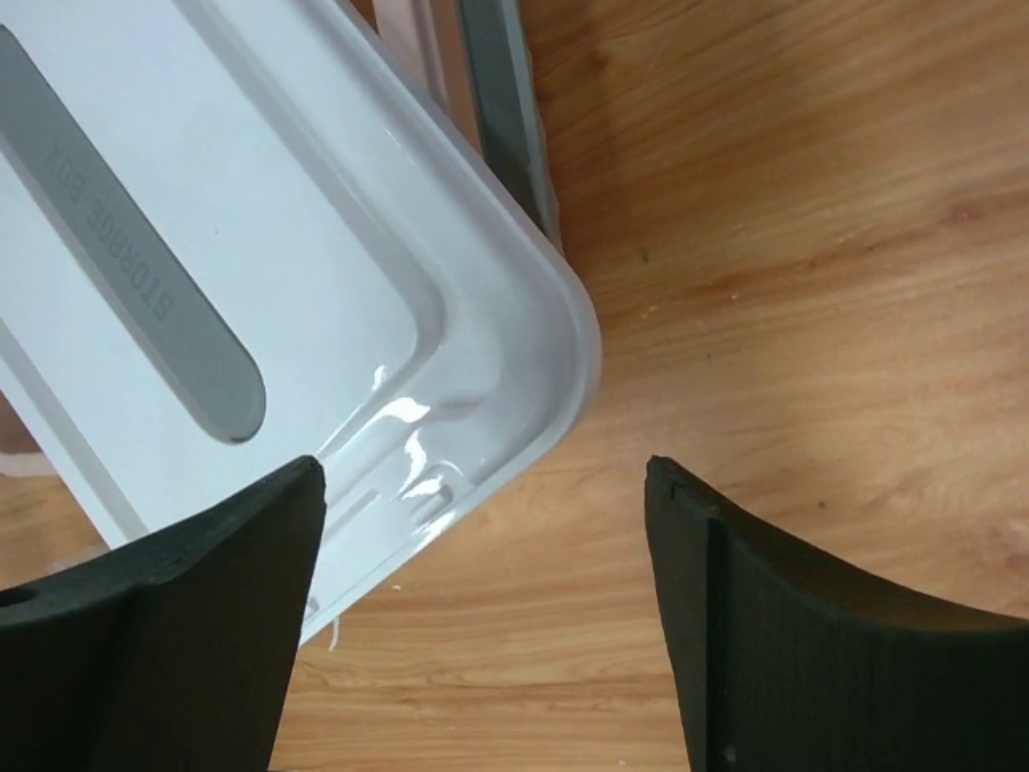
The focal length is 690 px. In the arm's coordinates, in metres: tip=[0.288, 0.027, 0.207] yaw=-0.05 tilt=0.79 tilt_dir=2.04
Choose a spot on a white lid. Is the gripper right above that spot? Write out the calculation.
White lid: pixel (349, 322)
Going straight down, the gripper lands at: (550, 432)
Error right in the image ≈ -0.063 m
Error up in the image ≈ 0.025 m
Image right, in the arm's axes = (cos(yaw), sin(yaw)) = (cos(-0.05), sin(-0.05)) = (0.999, -0.050)
Image up, in the arm's axes = (-sin(yaw), cos(yaw)) = (0.050, 0.999)
Move = error right * image right + error up * image up = -0.063 * (0.999, -0.050) + 0.025 * (0.050, 0.999) = (-0.062, 0.028) m
Target = tip + move = (0.288, 0.027) + (-0.062, 0.028) = (0.226, 0.055) m
Distance to move = sqrt((-0.062)^2 + 0.028^2) = 0.068 m
Lined up (within 0.02 m)? 0.068 >= 0.02, so no
